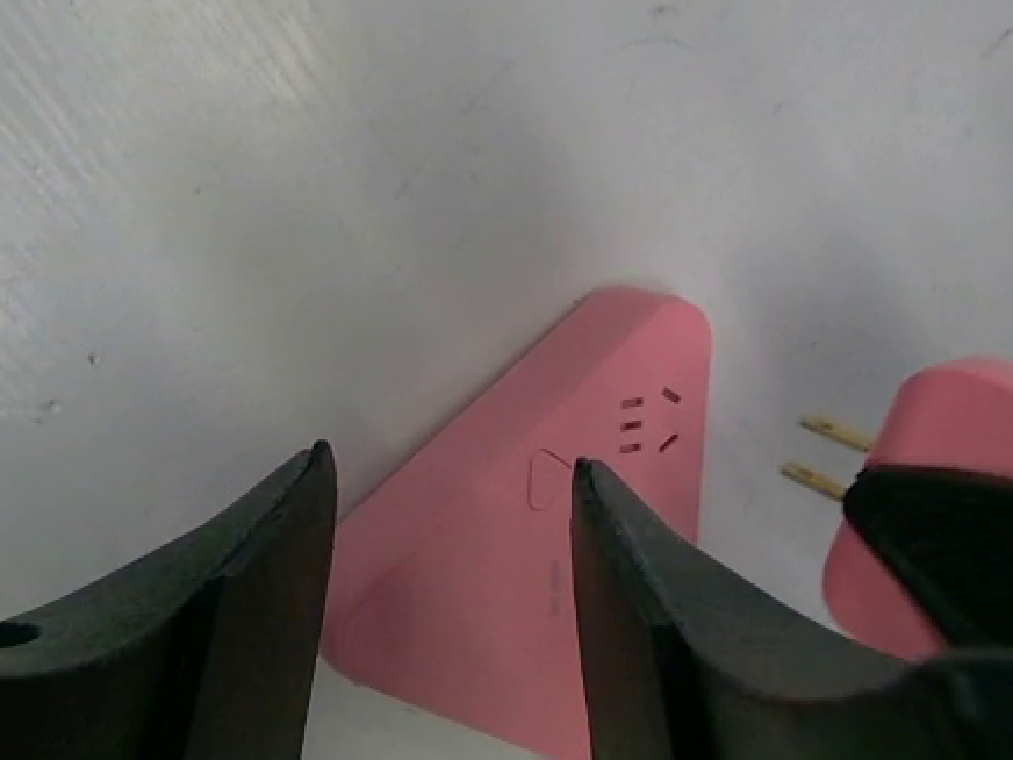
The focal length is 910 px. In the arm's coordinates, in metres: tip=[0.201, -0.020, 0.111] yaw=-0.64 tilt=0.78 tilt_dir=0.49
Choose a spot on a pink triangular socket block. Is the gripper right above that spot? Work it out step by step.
Pink triangular socket block: pixel (528, 582)
Where the gripper would land: (314, 360)
Error right in the picture ≈ 0.045 m
Error up in the picture ≈ -0.052 m
Picture right, in the arm's axes = (cos(yaw), sin(yaw)) = (cos(-0.64), sin(-0.64)) = (0.802, -0.597)
Picture up, in the arm's axes = (-sin(yaw), cos(yaw)) = (0.597, 0.802)
Move = error right × picture right + error up × picture up = 0.045 × (0.802, -0.597) + (-0.052) × (0.597, 0.802) = (0.005, -0.069) m
Target = tip + move = (0.201, -0.020) + (0.005, -0.069) = (0.206, -0.089) m
Length of the move = √(0.005² + (-0.069)²) = 0.069 m
Lined up (within 0.02 m)? 0.069 ≥ 0.02, so no
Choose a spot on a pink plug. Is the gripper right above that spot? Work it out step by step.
Pink plug: pixel (993, 465)
Where the gripper would land: (314, 360)
Error right in the picture ≈ 0.100 m
Error up in the picture ≈ -0.003 m
Picture right, in the arm's axes = (cos(yaw), sin(yaw)) = (cos(-0.64), sin(-0.64)) = (0.802, -0.597)
Picture up, in the arm's axes = (-sin(yaw), cos(yaw)) = (0.597, 0.802)
Move = error right × picture right + error up × picture up = 0.100 × (0.802, -0.597) + (-0.003) × (0.597, 0.802) = (0.078, -0.062) m
Target = tip + move = (0.201, -0.020) + (0.078, -0.062) = (0.279, -0.082) m
Length of the move = √(0.078² + (-0.062)²) = 0.100 m
Lined up (within 0.02 m)? 0.100 ≥ 0.02, so no
